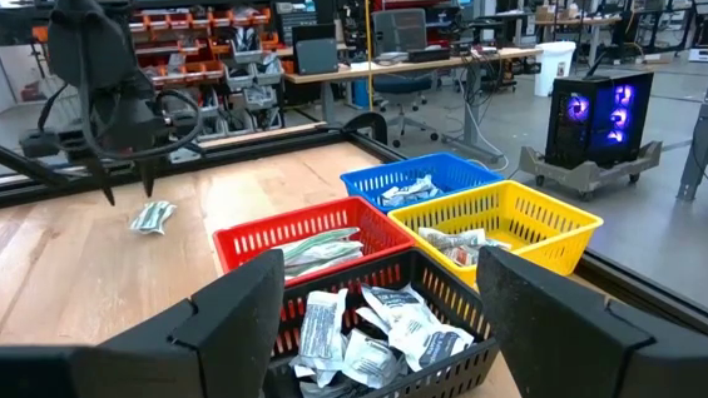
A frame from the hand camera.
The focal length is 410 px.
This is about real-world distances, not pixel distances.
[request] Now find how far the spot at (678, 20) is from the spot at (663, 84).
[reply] 1.13 m
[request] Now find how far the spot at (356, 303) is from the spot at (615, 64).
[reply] 5.71 m
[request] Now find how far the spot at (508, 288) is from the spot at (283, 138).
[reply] 0.75 m
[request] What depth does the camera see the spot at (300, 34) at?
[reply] 2.27 m
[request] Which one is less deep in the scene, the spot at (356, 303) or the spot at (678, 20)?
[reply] the spot at (356, 303)
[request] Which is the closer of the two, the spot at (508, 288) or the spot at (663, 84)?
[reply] the spot at (508, 288)
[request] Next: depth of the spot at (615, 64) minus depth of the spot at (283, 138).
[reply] 4.03 m
